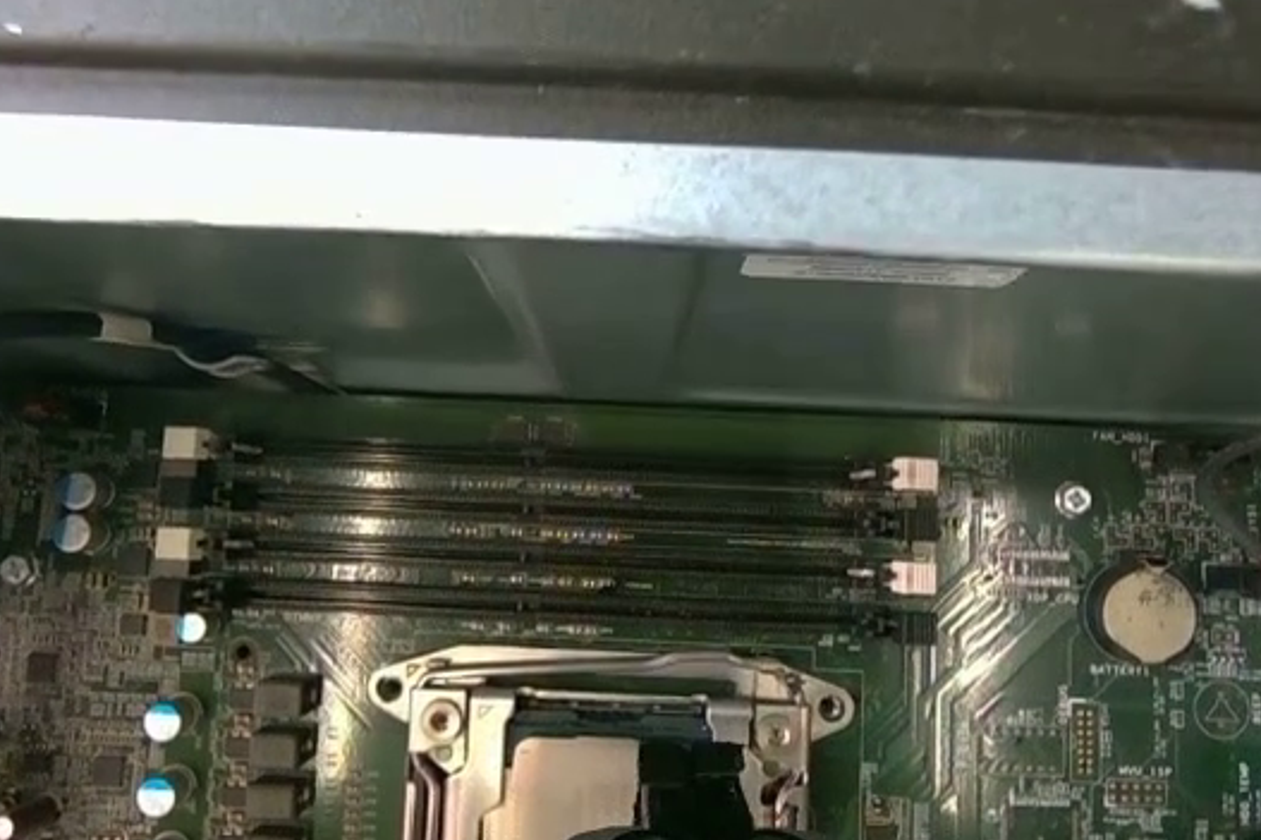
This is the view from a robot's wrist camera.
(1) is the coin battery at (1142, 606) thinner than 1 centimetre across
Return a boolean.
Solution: False
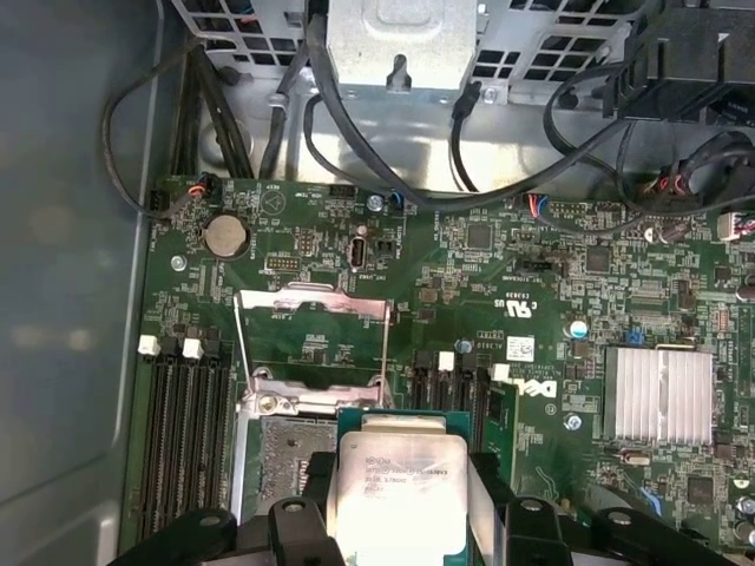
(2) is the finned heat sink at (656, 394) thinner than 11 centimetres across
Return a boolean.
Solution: True
